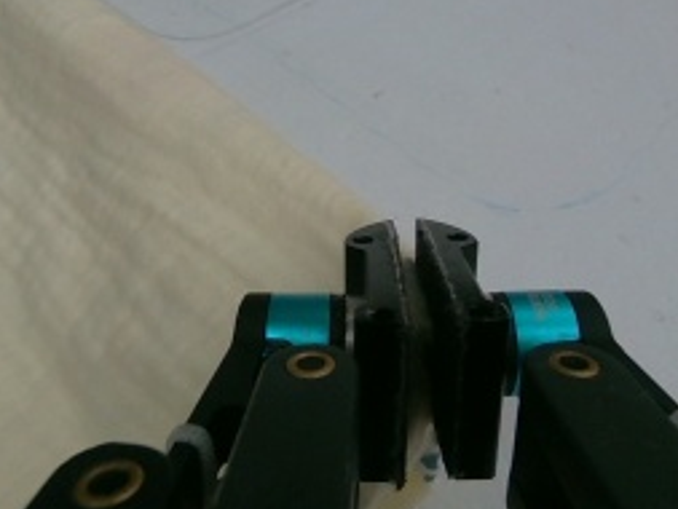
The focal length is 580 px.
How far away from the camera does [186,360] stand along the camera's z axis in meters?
0.14

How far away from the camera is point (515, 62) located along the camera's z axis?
203 millimetres

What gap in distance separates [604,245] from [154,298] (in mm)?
122

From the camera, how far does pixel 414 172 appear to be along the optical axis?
0.17 meters

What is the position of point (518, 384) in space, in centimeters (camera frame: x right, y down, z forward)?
(2.2, 1.6, 7.1)

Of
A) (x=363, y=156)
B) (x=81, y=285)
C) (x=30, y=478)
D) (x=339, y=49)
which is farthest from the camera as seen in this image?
(x=339, y=49)

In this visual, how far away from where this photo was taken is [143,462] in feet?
0.18

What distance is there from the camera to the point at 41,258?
0.519 ft

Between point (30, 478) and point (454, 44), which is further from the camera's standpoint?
point (454, 44)

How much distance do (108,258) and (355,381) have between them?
11.4 centimetres

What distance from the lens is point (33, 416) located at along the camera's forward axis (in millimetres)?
134

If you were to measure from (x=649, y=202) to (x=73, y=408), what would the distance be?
16.4 centimetres

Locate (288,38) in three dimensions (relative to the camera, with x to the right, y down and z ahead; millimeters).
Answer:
(-18, -78, 210)

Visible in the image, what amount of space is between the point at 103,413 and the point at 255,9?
156 millimetres

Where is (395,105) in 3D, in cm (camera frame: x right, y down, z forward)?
(1.8, -4.9, 19.1)

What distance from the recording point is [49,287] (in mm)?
153

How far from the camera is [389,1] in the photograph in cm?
22.2

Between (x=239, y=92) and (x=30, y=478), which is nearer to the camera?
(x=30, y=478)

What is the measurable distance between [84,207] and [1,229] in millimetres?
23

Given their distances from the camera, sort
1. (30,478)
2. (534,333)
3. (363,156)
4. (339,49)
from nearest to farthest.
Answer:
(534,333) < (30,478) < (363,156) < (339,49)

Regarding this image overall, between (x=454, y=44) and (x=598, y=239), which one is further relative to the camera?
(x=454, y=44)

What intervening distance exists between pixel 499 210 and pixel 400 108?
4.9 cm

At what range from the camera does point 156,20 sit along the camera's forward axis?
216 mm
